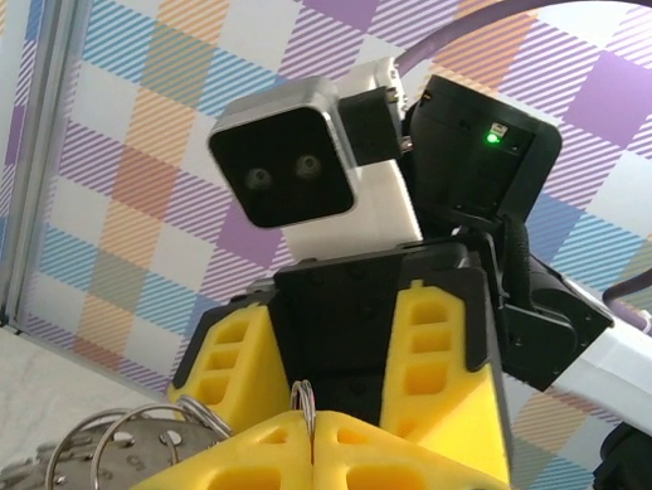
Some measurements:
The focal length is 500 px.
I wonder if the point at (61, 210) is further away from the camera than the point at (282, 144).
Yes.

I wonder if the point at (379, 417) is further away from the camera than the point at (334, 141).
Yes.

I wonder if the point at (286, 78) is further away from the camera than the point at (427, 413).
Yes.

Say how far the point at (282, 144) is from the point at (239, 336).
66 mm.

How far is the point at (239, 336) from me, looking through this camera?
167 mm.

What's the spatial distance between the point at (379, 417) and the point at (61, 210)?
725 mm.

